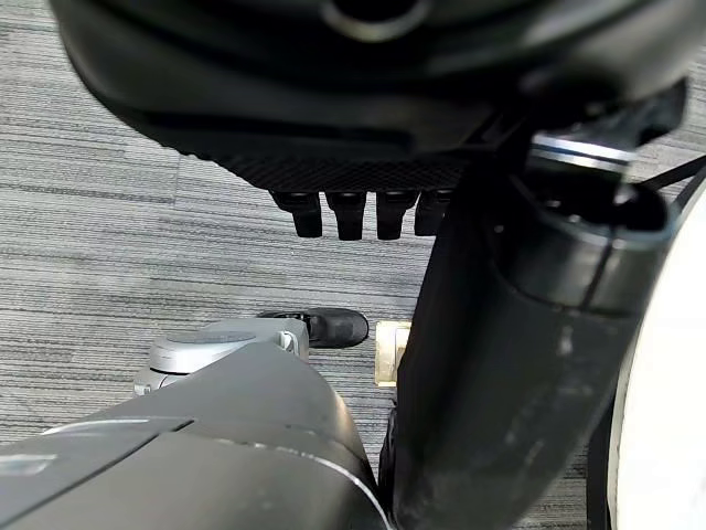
The spot at (368, 329) closer than 40cm to the lens? True or false? -> False.
The spot at (308, 442) to the spot at (452, 162), how far? -> roughly 8.2cm
Which of the spot at (11, 145) and the spot at (323, 502) is the camera farther from? -> Farther: the spot at (11, 145)
Say which is more distant from the camera: the spot at (157, 245) or the spot at (452, 162). -> It would be the spot at (157, 245).
Checking: how far is the spot at (492, 457) from my camera right now? -> That's 6.0cm.
How much distance separates the camera from the spot at (308, 442)? -> Depth: 9.4cm.
